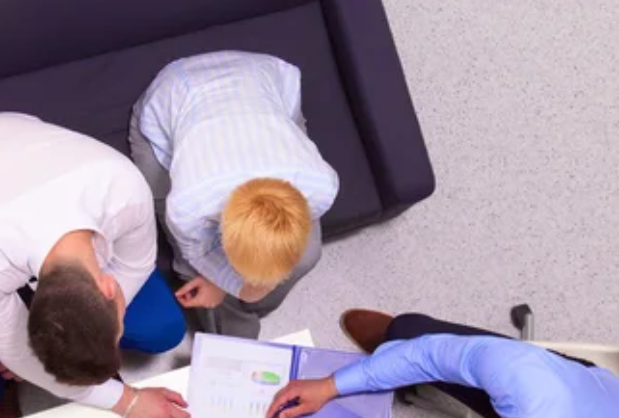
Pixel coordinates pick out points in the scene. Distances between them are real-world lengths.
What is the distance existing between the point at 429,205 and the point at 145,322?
1.00 m

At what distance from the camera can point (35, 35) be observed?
8.00 feet

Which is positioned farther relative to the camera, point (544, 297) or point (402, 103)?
point (544, 297)

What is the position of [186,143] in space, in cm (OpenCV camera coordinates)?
(-27, -14, 214)

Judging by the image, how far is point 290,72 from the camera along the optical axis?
2436mm

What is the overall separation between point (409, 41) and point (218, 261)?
3.82ft

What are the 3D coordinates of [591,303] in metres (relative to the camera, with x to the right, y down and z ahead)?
(0.85, 0.29, 3.05)

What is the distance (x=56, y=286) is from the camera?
1.77 meters

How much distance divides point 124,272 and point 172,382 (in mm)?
270

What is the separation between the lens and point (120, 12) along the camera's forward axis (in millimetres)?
2459

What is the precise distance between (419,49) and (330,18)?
0.55 metres

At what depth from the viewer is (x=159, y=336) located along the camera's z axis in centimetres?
252

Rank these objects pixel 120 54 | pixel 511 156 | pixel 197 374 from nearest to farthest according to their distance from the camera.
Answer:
pixel 197 374
pixel 120 54
pixel 511 156

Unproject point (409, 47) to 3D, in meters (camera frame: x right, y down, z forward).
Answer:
(0.31, -0.50, 3.11)

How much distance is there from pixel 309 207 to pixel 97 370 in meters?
0.59

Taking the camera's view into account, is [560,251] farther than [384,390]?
Yes

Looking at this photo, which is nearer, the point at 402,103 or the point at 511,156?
the point at 402,103

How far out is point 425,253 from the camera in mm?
2998

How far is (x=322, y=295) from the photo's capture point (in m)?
2.92

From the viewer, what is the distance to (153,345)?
257 centimetres

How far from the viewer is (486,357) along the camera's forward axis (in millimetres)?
2159

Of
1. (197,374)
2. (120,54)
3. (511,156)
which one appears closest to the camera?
(197,374)

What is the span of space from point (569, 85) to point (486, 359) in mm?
1313
